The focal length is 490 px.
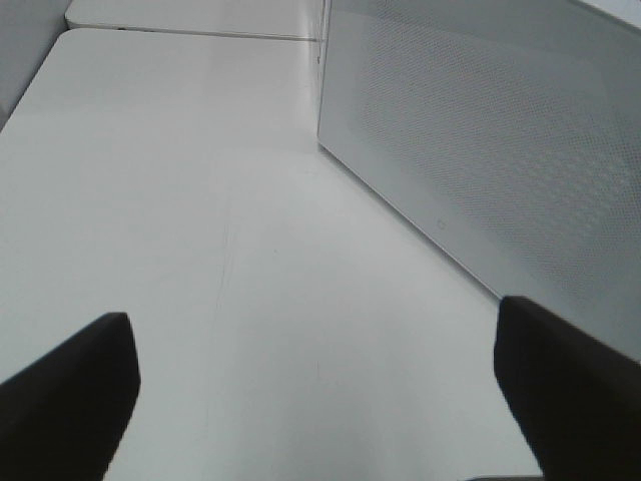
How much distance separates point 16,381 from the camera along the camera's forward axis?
0.287ft

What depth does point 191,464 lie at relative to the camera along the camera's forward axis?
1.081 ft

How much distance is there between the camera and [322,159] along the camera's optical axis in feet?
1.742

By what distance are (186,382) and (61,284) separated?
0.467 feet

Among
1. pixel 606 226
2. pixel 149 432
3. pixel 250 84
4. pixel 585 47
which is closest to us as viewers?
pixel 585 47

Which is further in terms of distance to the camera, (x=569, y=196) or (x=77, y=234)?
(x=77, y=234)

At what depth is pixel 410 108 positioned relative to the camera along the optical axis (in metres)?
0.410

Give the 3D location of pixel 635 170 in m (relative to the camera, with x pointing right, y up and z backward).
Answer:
(0.181, 0.027, -0.285)

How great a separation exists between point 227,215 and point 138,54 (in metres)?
0.308

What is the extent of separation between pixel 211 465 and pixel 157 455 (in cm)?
3.7

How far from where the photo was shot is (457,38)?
1.133ft

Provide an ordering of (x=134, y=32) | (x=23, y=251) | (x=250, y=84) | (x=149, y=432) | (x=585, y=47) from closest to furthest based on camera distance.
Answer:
(x=585, y=47) → (x=149, y=432) → (x=23, y=251) → (x=250, y=84) → (x=134, y=32)

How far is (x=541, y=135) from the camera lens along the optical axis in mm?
324

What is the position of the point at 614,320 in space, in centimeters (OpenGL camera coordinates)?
(19.9, -6.8, -33.7)

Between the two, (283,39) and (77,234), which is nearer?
(77,234)

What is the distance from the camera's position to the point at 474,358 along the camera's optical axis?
1.282 feet

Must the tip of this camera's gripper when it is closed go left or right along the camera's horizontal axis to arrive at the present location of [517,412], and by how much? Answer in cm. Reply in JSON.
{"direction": "right", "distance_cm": 4.5}

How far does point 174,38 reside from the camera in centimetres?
67.4

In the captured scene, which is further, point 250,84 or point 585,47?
point 250,84

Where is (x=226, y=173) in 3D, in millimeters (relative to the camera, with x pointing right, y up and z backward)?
(-95, 46, -510)

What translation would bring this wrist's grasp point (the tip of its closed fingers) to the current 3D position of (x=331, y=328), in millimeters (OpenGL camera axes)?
(10, -57, -280)

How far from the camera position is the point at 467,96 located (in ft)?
1.178

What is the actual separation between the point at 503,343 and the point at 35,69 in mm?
662

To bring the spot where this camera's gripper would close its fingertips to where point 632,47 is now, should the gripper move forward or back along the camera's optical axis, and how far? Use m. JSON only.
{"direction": "forward", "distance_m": 0.139}

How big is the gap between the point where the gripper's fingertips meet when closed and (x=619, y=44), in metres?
0.248

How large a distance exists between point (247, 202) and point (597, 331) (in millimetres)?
312

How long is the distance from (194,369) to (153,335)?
45 millimetres
